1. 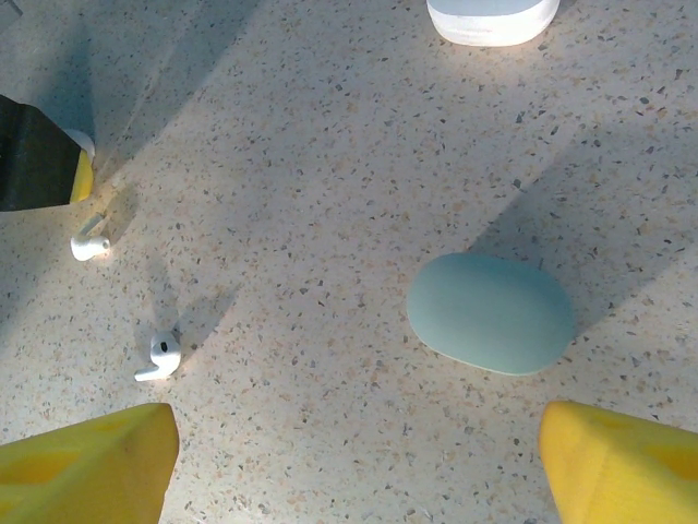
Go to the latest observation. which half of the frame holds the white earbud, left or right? left
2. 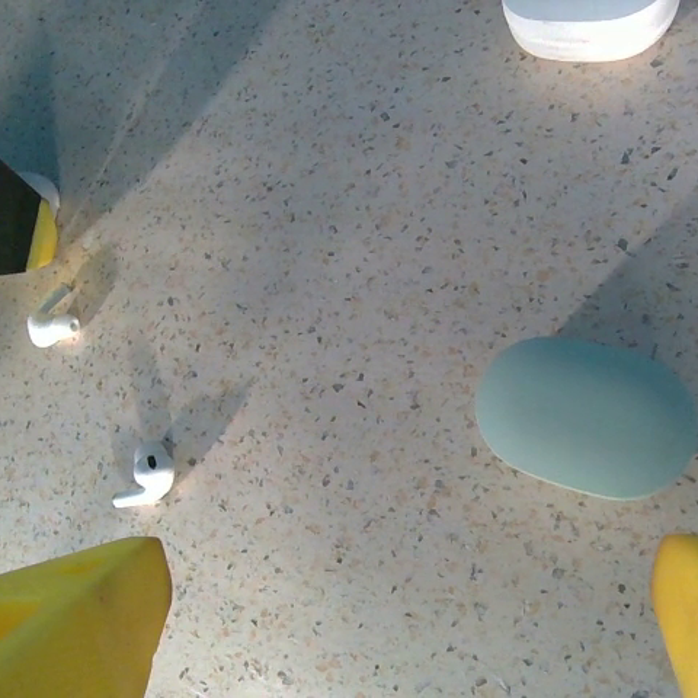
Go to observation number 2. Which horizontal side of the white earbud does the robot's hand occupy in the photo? right
